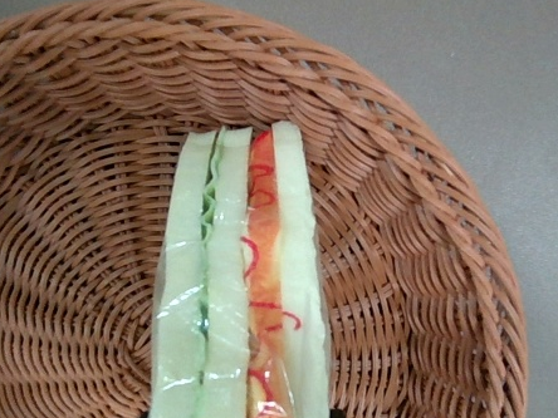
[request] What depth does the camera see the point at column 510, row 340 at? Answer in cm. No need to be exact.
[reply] Close to 17 cm.
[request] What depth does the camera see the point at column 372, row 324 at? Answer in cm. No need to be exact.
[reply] Close to 22 cm.
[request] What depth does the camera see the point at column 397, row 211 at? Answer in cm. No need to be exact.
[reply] Close to 19 cm.
